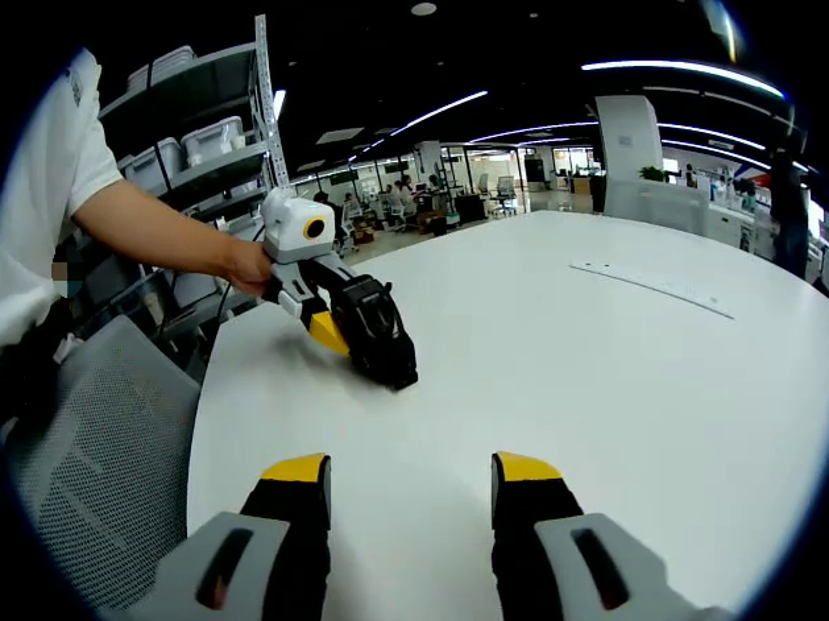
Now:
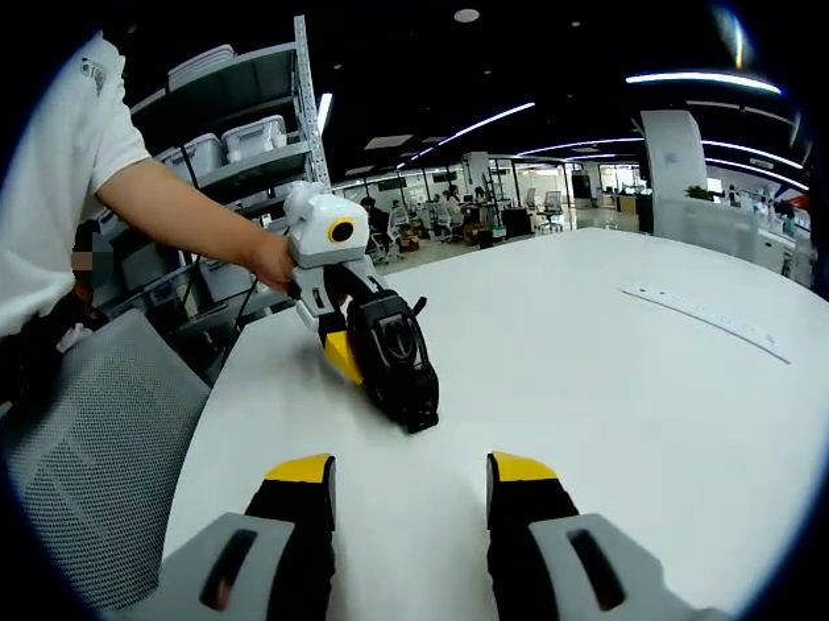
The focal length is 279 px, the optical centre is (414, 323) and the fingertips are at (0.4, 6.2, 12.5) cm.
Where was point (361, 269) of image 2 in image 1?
[331, 262]
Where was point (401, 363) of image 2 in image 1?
[383, 332]
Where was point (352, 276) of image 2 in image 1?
[324, 268]
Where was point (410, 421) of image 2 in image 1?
[395, 380]
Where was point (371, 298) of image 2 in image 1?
[350, 283]
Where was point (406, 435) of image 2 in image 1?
[393, 393]
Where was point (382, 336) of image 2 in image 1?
[365, 312]
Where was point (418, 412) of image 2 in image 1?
[402, 375]
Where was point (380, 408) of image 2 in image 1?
[366, 375]
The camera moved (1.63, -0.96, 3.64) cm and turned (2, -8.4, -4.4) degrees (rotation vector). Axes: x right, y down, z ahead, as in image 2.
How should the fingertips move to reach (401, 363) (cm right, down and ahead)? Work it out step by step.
Match in image 1: (383, 332)
Lens distortion: small
With the camera's turn undone = (383, 332) rotated by (-2, 8.4, 4.4) degrees = (423, 341)
Parallax in x = 423 - 401 = 22 px
Pixels from centre = 423 - 414 = 9 px
Depth = (focal length * move right - pixels from centre * move ahead) / parallax = (279 * 1.63 - 9 * 3.64) / 22 = (454.77 - 32.76) / 22 = 422.01 / 22 = 19.2 cm
Right of the camera = (x - centre x) * depth / focal length = (401 - 414) * 19.2 / 279 = -0.9 cm
Down from the camera = (y - centre y) * depth / focal length = (363 - 323) * 19.2 / 279 = 2.8 cm
From the fingertips = (right, down, depth) - fingertips = (-0.9, 2.8, 19.2) - (0.4, 6.2, 12.5) = (-1.3, -3.4, 6.7) cm
If I closed now, would that point be between the fingertips? no
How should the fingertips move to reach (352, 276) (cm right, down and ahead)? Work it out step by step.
Match in image 1: (324, 268)
Lens distortion: too large to triangulate
Depth: about 28.4 cm
Right of the camera = (x - centre x) * depth / focal length = (352 - 414) * 28.4 / 279 = -6.3 cm
Down from the camera = (y - centre y) * depth / focal length = (276 - 323) * 28.4 / 279 = -4.8 cm
From the fingertips = (right, down, depth) - fingertips = (-6.3, -4.8, 28.4) - (0.4, 6.2, 12.5) = (-6.7, -11.0, 15.9) cm
If I closed now, would that point be between the fingertips? no
